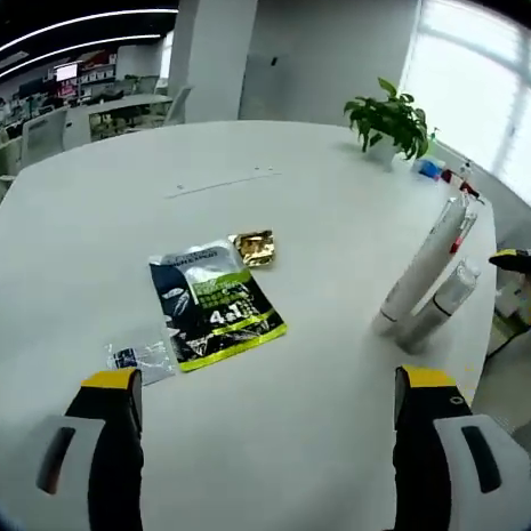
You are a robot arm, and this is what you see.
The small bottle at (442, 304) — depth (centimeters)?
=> 19.1 cm
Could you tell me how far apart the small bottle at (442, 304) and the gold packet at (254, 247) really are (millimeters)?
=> 246 mm
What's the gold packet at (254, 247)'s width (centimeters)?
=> 4.8 cm
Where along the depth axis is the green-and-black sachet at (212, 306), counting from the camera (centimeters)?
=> 25.8 cm
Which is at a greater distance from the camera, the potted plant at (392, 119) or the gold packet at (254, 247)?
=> the potted plant
